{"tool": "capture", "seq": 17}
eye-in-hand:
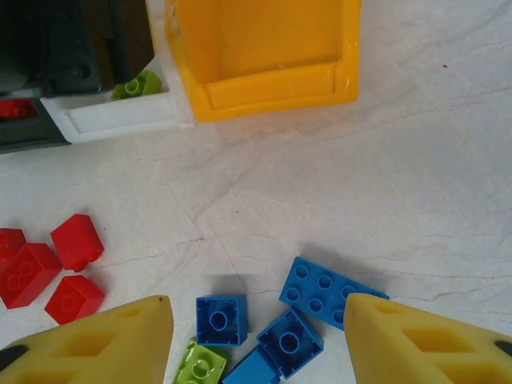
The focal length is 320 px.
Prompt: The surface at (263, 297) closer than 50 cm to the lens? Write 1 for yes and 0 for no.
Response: 1

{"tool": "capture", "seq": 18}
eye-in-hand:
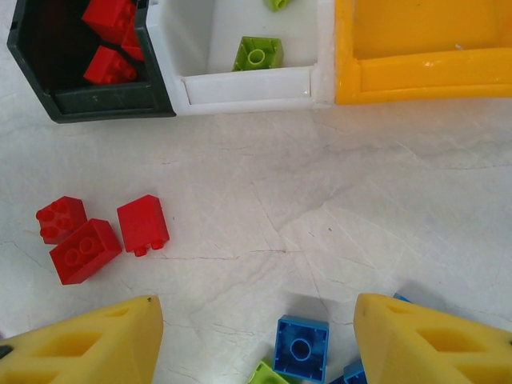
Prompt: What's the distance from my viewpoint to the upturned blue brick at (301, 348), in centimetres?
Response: 19.8

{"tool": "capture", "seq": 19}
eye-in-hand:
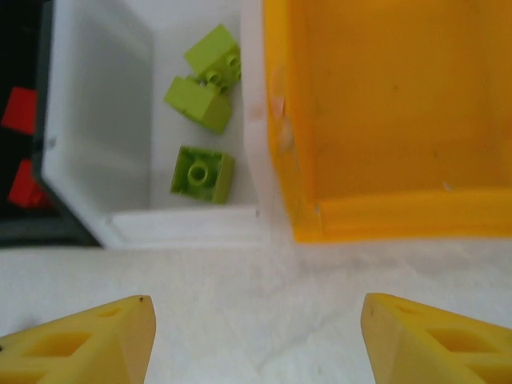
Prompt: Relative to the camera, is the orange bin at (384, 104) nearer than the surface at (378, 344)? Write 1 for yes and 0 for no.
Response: 0

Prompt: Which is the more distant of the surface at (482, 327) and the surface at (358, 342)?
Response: surface at (358, 342)

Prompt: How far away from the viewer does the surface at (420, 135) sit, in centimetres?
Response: 17.8

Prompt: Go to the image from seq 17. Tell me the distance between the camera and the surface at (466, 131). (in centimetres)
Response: 21.8

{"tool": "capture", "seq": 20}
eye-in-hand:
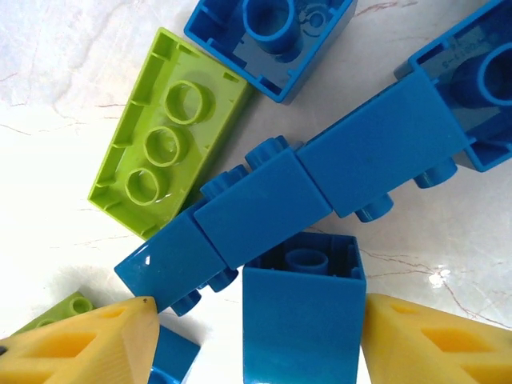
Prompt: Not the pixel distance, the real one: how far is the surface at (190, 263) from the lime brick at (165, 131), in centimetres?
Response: 4.5

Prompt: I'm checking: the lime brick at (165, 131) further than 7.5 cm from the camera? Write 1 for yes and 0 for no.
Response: 1

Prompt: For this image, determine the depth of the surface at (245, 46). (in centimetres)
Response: 9.4

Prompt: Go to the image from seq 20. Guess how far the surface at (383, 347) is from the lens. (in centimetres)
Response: 7.7

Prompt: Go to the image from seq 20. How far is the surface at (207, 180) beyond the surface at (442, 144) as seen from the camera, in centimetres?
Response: 4.7

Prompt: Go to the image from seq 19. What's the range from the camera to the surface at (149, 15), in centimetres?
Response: 22.8

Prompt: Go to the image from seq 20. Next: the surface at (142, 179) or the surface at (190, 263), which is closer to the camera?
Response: surface at (190, 263)

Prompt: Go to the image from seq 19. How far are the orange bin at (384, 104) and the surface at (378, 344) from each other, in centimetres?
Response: 14.7

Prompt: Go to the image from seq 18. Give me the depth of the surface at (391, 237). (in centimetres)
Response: 21.4

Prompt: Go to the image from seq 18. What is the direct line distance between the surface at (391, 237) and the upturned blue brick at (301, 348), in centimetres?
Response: 9.5

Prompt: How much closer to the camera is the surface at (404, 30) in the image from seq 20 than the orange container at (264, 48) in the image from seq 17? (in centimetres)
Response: 17.9

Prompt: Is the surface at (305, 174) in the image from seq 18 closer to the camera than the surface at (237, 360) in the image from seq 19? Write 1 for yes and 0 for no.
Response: 0

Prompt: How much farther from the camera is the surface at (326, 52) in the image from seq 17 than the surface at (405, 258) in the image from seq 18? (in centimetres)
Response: 4.5

